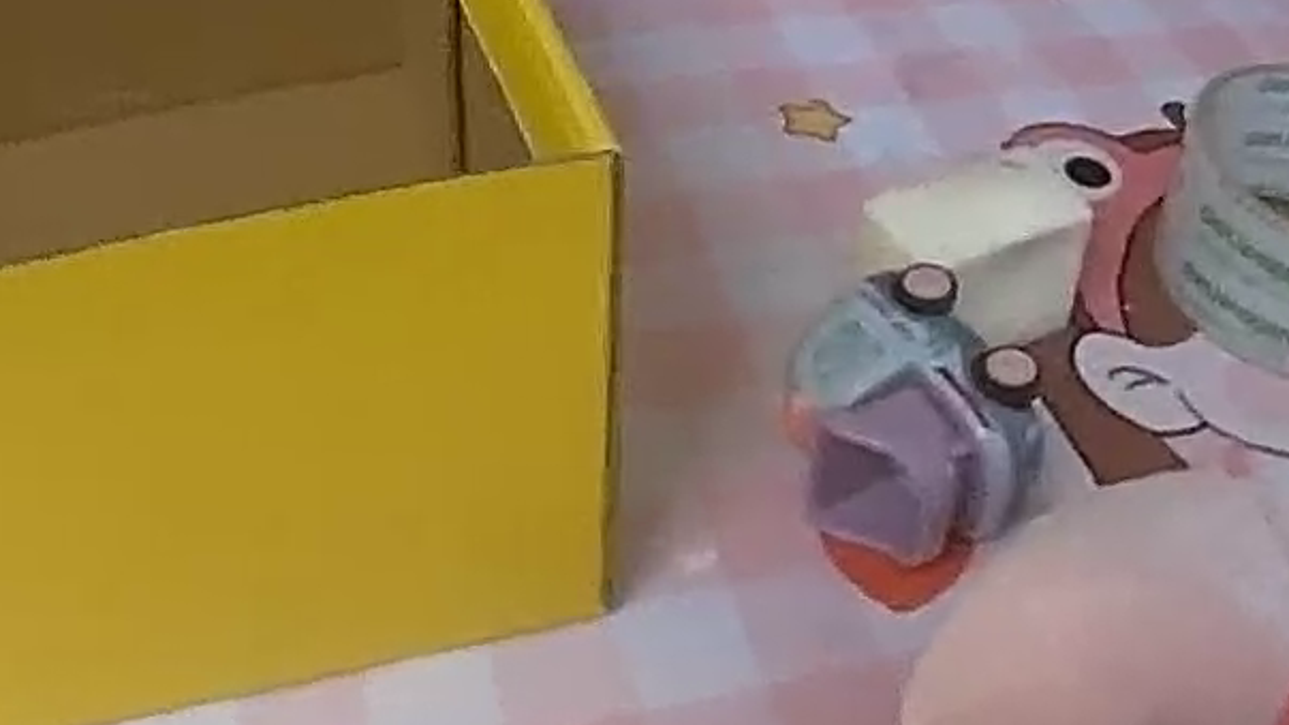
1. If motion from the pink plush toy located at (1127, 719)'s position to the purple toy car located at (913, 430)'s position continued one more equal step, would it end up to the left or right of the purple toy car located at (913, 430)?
Left
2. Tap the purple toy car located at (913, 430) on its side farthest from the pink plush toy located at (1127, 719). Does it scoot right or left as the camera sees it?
Right
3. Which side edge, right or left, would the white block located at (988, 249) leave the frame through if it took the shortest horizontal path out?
Right
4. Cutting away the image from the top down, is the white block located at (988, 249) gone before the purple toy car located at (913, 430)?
Yes
